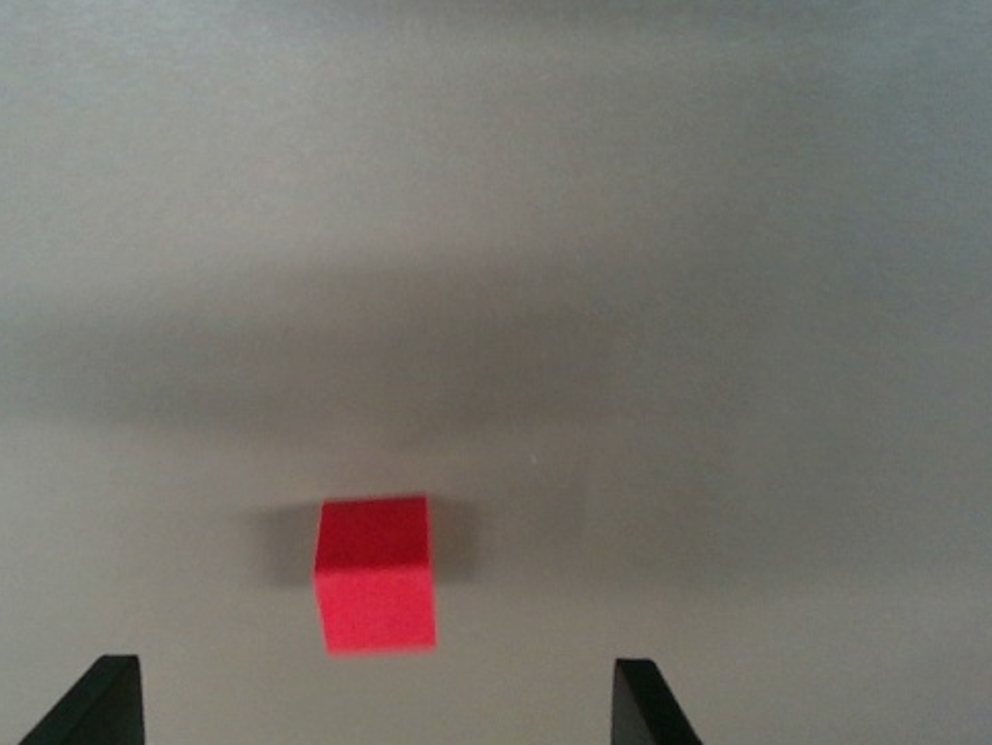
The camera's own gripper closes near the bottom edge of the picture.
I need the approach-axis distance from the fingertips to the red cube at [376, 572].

That'd be 65 millimeters.

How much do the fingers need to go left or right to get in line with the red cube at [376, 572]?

5 millimeters to the left to line up with the red cube at [376, 572].

